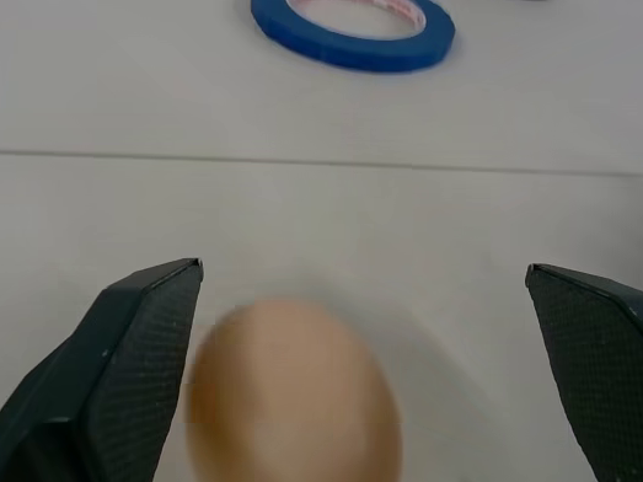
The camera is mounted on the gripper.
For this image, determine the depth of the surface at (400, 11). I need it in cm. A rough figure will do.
It's roughly 30 cm from the lens.
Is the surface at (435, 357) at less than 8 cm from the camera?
Nope.
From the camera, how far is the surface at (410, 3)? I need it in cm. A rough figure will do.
Close to 30 cm.
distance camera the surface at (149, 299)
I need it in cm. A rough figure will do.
The camera is 7 cm from the surface at (149, 299).
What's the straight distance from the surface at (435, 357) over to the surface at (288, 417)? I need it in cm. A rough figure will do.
About 6 cm.
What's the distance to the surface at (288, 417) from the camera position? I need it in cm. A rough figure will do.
That's 9 cm.
